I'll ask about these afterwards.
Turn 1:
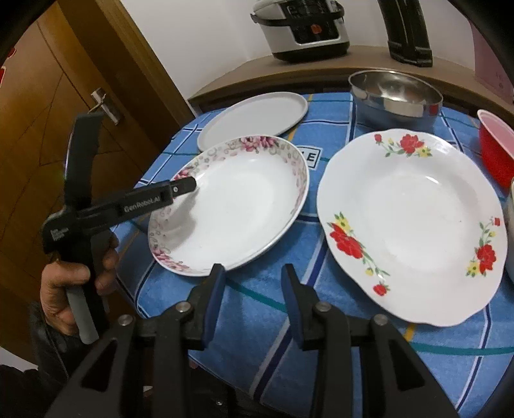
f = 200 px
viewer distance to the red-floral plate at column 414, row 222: 11.4 centimeters
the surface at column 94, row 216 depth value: 10.7 centimeters
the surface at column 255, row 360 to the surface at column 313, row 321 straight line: 7.1 centimeters
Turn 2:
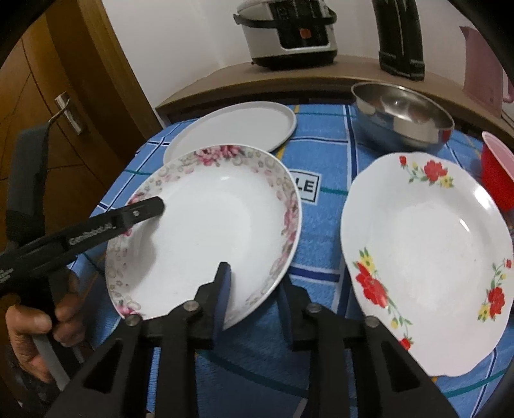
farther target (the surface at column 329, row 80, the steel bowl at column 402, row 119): the surface at column 329, row 80
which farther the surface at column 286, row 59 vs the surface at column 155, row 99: the surface at column 155, row 99
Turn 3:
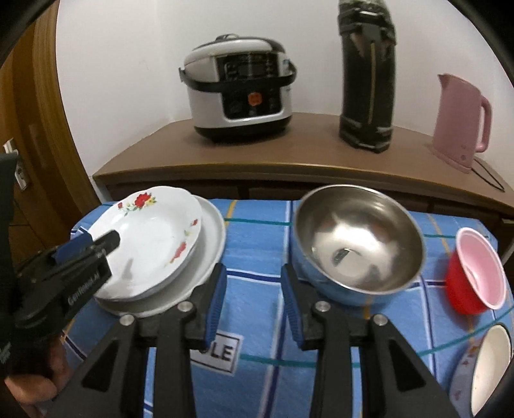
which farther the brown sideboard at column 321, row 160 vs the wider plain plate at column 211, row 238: the brown sideboard
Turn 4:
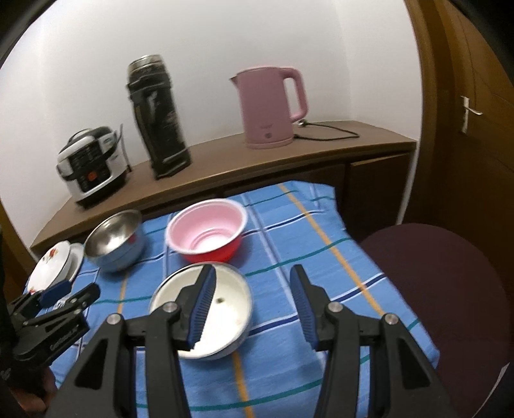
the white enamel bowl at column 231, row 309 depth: 20.4 centimeters
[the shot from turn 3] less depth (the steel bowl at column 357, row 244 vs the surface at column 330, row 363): the surface at column 330, row 363
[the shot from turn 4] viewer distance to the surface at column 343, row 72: 64.4 centimeters
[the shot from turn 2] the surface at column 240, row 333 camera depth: 10.8 centimeters
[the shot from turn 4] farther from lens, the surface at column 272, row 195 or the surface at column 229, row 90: the surface at column 229, row 90
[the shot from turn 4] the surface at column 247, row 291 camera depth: 16.7 centimeters
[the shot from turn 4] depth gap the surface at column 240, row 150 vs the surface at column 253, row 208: 17.0 centimeters
